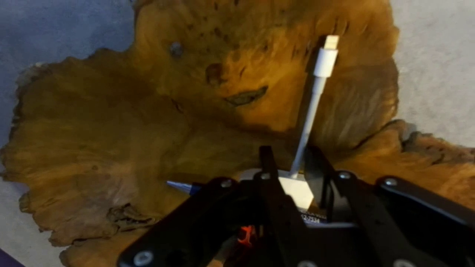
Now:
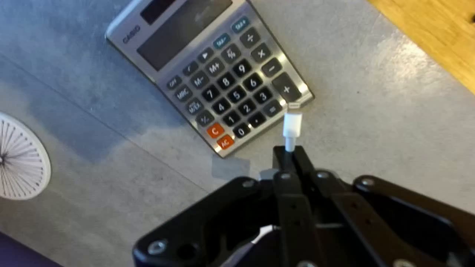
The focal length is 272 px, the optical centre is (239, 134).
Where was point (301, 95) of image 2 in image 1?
out of view
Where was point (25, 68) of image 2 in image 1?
out of view
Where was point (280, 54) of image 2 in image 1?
out of view
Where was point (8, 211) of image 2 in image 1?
out of view
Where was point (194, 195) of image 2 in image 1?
out of view
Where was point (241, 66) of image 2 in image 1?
out of view
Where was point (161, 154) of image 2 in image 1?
out of view
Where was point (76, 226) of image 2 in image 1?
out of view
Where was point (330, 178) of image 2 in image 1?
on the gripper
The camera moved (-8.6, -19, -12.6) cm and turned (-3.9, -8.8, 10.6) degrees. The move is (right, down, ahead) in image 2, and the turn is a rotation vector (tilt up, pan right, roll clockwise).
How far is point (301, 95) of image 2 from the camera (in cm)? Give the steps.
Same point in image 1: out of view, so can't triangulate
Estimated depth ≈ 23.1 cm
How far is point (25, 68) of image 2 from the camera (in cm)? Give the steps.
Same point in image 1: out of view, so can't triangulate
Estimated depth ≈ 26.3 cm
